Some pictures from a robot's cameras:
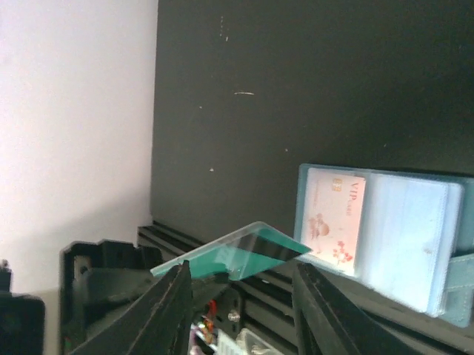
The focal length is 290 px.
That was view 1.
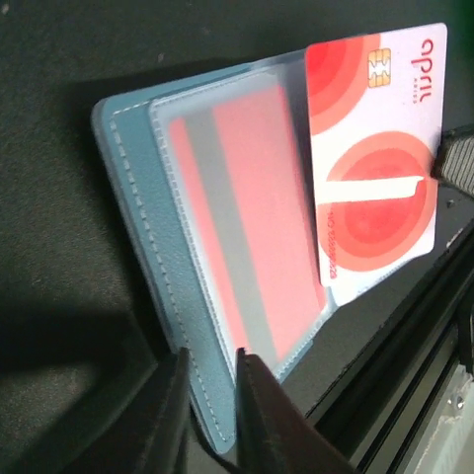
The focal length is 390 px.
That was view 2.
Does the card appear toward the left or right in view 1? right
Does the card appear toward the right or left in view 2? right
